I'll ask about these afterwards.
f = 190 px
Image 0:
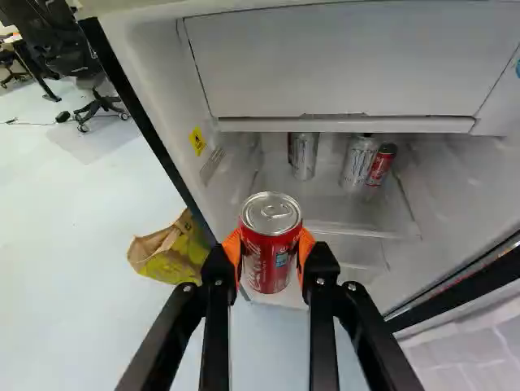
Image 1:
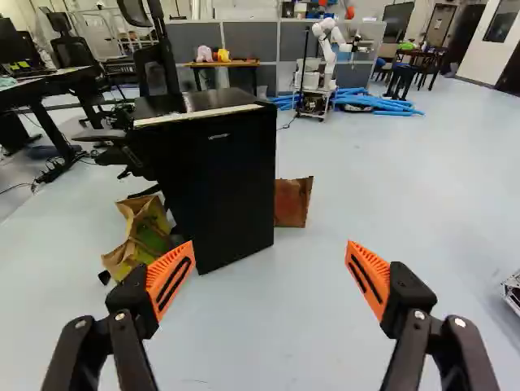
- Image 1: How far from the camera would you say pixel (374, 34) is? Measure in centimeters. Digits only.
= 297
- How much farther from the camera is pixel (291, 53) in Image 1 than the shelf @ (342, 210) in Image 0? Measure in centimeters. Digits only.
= 236
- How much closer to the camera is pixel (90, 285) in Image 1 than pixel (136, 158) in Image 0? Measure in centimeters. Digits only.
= 44
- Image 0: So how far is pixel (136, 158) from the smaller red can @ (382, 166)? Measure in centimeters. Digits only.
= 162
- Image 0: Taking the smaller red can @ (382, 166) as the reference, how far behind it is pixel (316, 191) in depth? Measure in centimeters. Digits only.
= 23
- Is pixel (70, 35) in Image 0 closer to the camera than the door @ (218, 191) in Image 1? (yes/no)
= No.
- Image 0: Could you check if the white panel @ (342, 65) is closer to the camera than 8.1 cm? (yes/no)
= No.
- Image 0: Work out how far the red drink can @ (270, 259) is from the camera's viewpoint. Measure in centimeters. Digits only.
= 16
